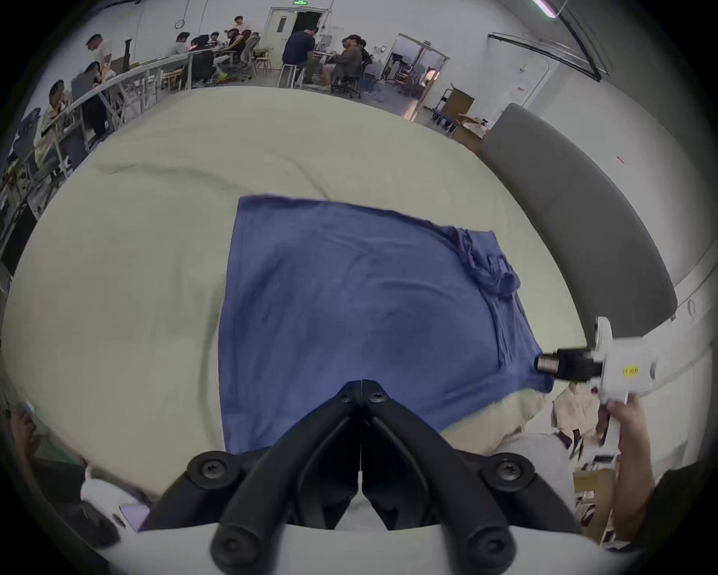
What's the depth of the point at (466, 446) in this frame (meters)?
around 0.221 m

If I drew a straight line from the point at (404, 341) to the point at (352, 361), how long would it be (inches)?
around 3.0 in

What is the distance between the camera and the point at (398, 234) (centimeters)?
around 37.0 cm

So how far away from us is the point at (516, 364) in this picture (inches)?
around 12.7 in

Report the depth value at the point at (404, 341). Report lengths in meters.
around 0.267 m

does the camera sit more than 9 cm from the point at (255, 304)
yep

